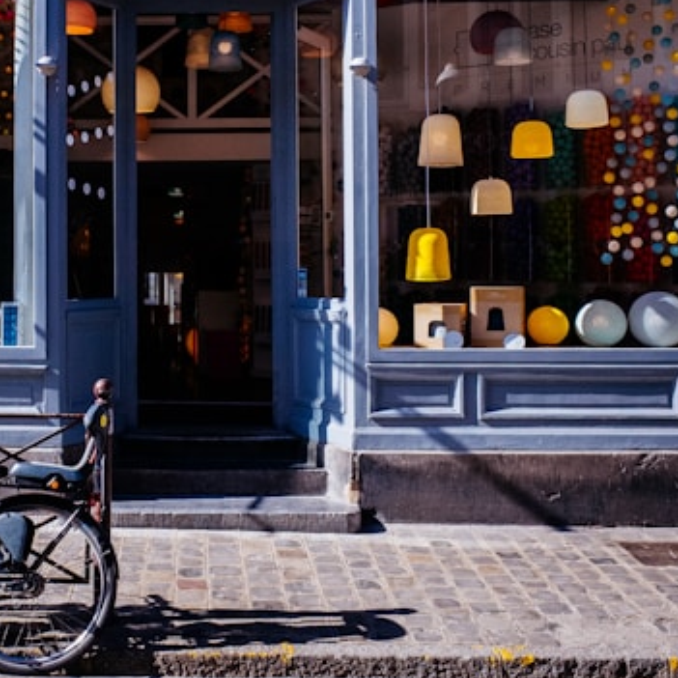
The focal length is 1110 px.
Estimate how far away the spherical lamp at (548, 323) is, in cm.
784.0
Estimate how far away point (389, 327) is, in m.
7.766
